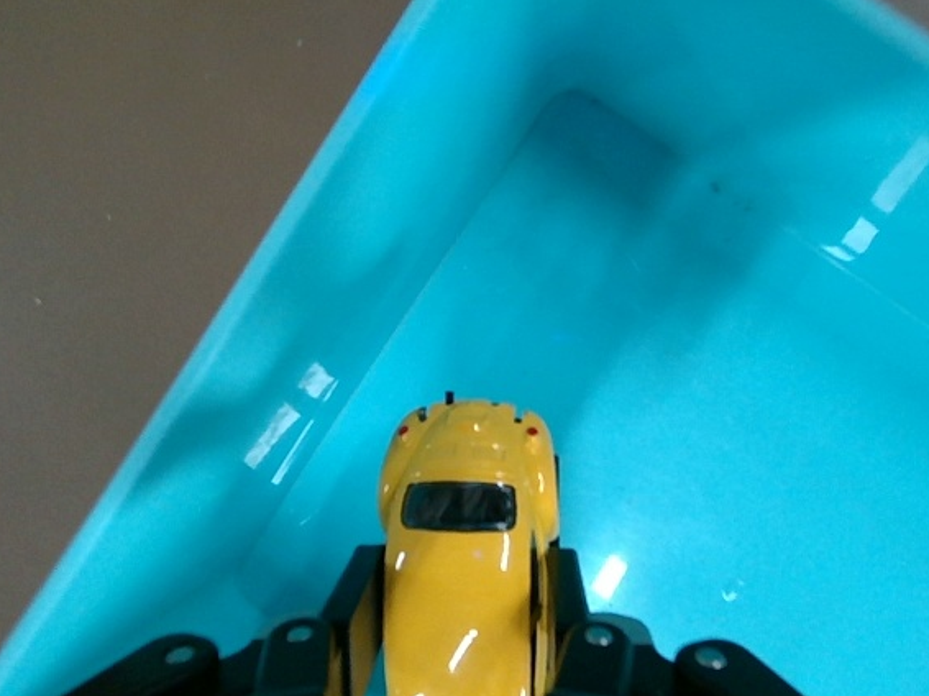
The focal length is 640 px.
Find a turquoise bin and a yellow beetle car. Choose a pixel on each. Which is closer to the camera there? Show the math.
Turquoise bin: at (688, 207), depth ≈ 21.6 cm
Yellow beetle car: at (468, 481), depth ≈ 13.8 cm
Depths: 13.8 < 21.6
Closer to the camera: yellow beetle car
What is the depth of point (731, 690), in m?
0.099
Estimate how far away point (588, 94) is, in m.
0.216
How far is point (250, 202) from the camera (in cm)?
22.9
